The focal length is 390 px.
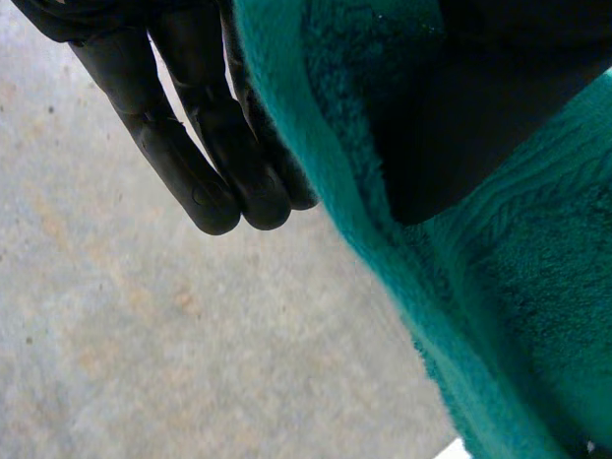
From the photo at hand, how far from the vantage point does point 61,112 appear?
55.3cm

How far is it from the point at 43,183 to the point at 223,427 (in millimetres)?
421

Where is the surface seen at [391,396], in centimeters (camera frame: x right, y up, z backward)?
(12.9, -25.3, -57.9)

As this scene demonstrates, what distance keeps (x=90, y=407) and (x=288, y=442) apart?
0.892ft

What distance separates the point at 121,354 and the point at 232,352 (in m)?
0.149

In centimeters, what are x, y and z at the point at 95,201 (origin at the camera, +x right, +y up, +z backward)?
(-29.7, 4.0, -54.5)

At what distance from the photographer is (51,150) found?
544 mm

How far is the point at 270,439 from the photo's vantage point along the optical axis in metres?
0.538

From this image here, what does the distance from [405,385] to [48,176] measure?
0.602 m

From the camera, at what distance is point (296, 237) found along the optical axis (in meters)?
0.592

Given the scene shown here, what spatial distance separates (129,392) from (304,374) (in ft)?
0.787

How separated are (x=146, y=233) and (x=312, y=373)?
0.314 metres

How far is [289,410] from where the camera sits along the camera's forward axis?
549 mm

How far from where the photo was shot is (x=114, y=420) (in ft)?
1.665

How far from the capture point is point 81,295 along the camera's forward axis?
20.62 inches

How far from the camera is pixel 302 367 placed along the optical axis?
22.10 inches

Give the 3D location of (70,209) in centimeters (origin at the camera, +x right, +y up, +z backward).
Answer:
(-32.8, 2.8, -53.7)

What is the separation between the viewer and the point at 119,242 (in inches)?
21.37
